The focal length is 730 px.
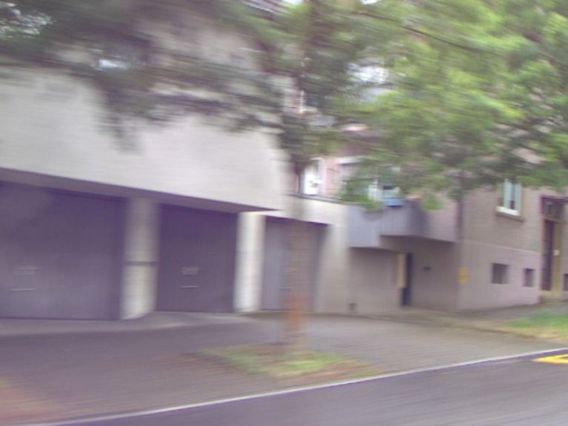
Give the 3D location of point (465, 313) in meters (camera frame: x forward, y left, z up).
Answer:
(17.78, -4.03, -2.23)

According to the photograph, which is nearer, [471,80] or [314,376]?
[314,376]

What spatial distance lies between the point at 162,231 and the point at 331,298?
17.5ft

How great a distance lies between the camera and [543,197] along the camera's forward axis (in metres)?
25.6

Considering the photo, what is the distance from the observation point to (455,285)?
16.8 metres

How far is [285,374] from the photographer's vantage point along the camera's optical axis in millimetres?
9515

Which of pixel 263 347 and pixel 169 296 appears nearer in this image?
pixel 263 347

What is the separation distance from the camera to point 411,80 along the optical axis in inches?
459

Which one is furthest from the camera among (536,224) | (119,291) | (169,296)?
(536,224)

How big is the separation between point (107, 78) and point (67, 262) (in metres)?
6.19

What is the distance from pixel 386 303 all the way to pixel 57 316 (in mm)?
9390

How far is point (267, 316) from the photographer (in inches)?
587

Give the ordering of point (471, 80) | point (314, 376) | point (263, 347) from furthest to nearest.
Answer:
1. point (471, 80)
2. point (263, 347)
3. point (314, 376)

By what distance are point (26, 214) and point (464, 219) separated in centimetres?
1198

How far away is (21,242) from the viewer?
506 inches

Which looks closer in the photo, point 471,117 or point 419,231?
point 471,117

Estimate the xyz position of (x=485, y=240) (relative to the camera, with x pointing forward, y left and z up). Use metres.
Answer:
(21.44, -5.34, -0.76)

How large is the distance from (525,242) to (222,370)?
16310 millimetres

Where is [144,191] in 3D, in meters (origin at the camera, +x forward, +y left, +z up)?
(14.50, 2.81, 0.44)

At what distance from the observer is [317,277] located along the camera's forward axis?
18.8 meters

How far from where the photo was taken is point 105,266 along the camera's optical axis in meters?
14.2

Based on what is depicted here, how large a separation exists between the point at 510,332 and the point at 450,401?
7.21 meters

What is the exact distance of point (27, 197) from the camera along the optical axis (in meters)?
13.0
